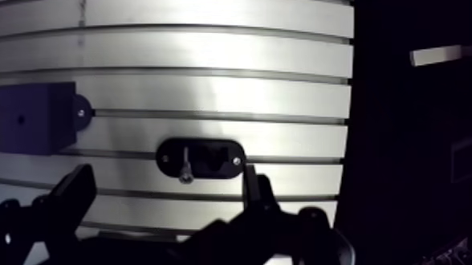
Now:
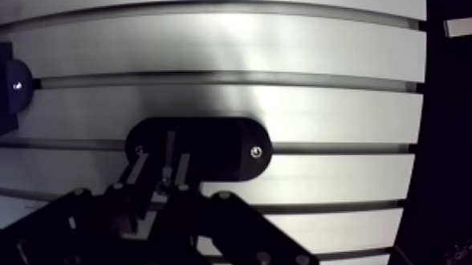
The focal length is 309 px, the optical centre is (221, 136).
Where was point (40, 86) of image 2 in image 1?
[94, 114]
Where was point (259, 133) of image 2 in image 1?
[238, 150]
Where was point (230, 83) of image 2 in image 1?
[221, 119]
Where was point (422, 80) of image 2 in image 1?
[347, 117]
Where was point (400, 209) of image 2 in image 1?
[335, 202]
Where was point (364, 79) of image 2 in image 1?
[307, 117]
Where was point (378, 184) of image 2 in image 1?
[317, 184]
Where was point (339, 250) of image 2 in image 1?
hidden
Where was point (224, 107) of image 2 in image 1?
[217, 133]
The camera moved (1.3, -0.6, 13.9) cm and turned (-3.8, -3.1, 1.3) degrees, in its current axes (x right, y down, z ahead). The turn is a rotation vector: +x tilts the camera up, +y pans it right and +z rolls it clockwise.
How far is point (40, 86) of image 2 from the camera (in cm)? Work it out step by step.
Same point in image 1: (94, 114)
Lens distortion: too large to triangulate
Estimated depth: about 22.2 cm
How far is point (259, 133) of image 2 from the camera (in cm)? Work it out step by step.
Same point in image 1: (238, 150)
Lens distortion: small
Without the rotation = (238, 150) rotated by (3.8, 3.1, -1.3) degrees = (255, 129)
Disparity in x = 255 - 259 = -4 px, too small to triangulate
Estimated depth: about 20.7 cm
